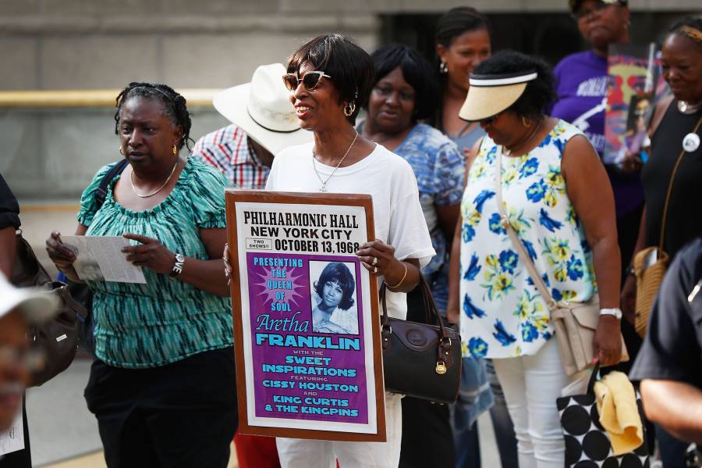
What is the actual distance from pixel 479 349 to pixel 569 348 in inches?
22.4

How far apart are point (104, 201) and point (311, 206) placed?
1.84 metres

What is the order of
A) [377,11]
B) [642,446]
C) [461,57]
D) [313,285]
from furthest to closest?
[377,11] → [461,57] → [642,446] → [313,285]

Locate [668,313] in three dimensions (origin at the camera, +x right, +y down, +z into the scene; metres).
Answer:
(0.76, 0.19, 5.19)

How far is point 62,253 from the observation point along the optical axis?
26.8ft

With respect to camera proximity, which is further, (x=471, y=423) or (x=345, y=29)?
(x=345, y=29)

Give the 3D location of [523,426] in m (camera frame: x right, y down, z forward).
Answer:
(0.78, 0.86, 9.72)

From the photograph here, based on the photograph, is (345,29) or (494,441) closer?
(494,441)

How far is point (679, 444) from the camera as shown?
9727mm

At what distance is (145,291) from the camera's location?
820cm

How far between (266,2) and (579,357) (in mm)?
12942

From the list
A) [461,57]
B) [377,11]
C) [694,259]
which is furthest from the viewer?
[377,11]

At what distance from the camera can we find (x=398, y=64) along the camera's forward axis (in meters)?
10.7

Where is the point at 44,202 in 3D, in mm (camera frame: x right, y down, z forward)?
(-2526, -257, 17797)

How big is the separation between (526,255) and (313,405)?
2358mm

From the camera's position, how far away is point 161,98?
27.9 feet

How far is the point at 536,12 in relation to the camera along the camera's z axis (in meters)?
21.9

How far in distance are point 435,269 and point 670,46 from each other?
1566mm

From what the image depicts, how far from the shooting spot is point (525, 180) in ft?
30.7

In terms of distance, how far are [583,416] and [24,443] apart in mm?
2714

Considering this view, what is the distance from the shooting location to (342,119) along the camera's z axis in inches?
296

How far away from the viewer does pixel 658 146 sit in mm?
10289

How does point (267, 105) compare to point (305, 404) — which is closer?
point (305, 404)
